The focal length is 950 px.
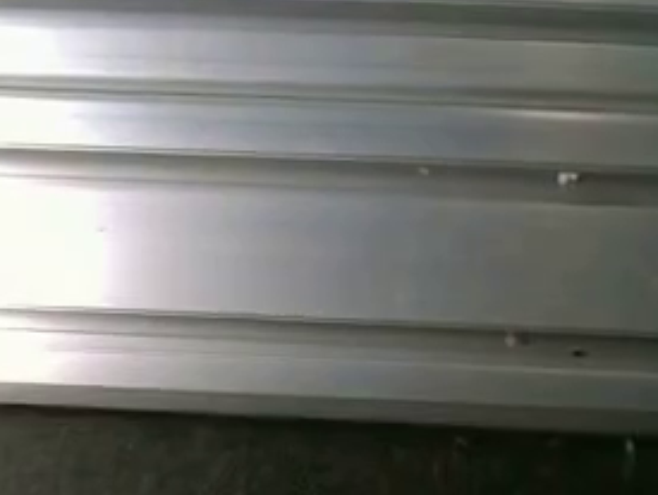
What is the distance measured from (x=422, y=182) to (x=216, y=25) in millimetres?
64

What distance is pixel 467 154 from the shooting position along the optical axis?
0.767 ft

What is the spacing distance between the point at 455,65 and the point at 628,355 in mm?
83

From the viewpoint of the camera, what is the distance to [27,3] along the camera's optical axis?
10.01 inches

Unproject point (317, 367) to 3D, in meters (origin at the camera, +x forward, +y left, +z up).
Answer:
(0.235, 0.003, -0.030)

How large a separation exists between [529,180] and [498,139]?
1.3 cm

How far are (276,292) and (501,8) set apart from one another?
0.293 feet

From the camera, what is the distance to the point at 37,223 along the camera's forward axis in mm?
248

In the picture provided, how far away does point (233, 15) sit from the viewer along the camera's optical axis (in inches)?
9.70

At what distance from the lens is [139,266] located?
243mm

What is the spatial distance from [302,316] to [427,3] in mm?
83

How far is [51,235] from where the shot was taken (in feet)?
0.810

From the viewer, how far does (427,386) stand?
231 millimetres

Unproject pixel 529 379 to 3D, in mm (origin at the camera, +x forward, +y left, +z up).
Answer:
(228, -50, -32)

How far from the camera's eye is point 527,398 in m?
0.227

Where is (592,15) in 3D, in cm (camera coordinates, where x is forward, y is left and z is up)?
(23.4, -6.5, 5.7)

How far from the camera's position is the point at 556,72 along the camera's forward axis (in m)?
0.233
